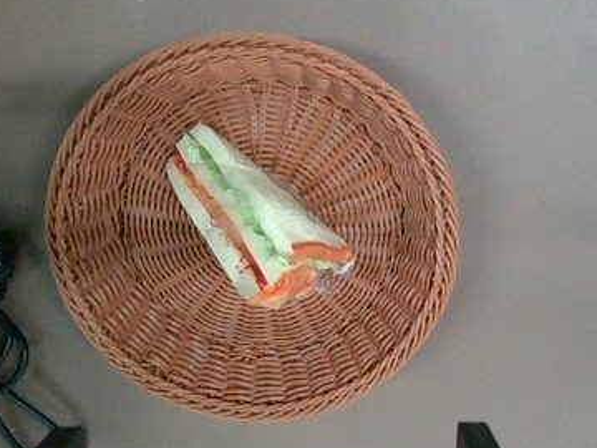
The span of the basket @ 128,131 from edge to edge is 28.9 centimetres.
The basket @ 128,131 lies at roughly 46.3 centimetres from the camera.
